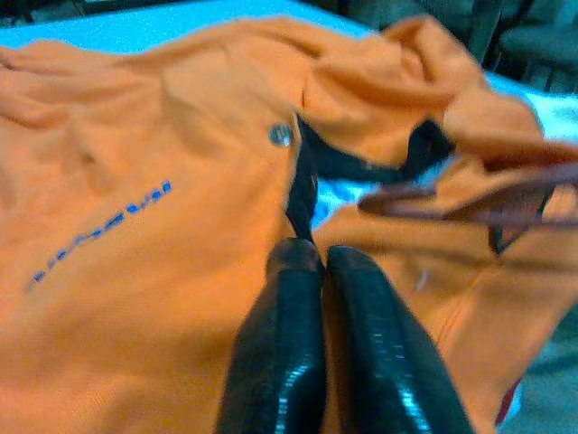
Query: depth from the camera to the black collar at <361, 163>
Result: 7.7 inches
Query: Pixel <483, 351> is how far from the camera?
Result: 6.0 inches
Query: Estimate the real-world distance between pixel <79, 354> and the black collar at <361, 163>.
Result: 5.9 inches
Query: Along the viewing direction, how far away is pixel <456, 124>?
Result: 7.8 inches
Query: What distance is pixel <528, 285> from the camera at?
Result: 6.4 inches
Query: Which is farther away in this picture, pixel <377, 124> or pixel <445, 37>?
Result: pixel <445, 37>
